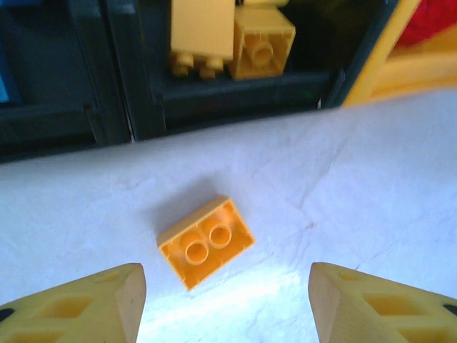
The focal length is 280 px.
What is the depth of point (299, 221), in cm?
19.8
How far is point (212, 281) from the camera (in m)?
0.182
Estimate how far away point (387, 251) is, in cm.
22.2
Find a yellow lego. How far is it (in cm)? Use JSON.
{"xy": [197, 246], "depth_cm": 16.1}
